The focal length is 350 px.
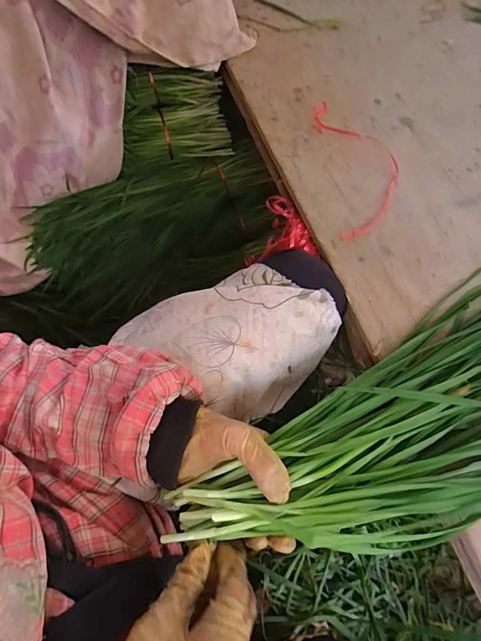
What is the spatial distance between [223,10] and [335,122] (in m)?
0.23

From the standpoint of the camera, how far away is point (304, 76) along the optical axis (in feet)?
1.79

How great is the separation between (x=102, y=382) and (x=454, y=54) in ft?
2.41

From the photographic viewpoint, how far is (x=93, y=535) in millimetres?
282

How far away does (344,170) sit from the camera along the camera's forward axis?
1.524ft

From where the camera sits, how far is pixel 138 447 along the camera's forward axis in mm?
268

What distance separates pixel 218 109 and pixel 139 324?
1.531 feet

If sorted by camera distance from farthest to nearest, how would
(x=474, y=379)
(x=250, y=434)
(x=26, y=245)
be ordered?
(x=26, y=245), (x=474, y=379), (x=250, y=434)

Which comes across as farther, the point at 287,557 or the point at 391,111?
the point at 391,111

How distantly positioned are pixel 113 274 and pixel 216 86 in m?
0.37

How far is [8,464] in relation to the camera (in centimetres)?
25.3

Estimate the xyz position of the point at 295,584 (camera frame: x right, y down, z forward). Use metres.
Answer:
(0.067, 0.319, 0.428)

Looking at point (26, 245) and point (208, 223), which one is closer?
point (26, 245)

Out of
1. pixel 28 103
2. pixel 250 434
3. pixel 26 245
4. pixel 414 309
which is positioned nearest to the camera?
pixel 250 434

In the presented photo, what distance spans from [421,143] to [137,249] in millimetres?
484

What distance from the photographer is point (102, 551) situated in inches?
11.15

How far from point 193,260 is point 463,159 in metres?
0.45

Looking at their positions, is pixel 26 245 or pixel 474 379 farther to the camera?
pixel 26 245

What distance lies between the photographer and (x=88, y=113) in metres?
0.55

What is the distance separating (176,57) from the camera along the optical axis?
0.53 m

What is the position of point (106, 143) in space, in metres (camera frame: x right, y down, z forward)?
(-0.220, -0.290, 0.581)

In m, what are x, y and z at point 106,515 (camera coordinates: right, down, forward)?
(-0.112, 0.164, 0.298)

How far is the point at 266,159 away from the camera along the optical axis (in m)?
0.51
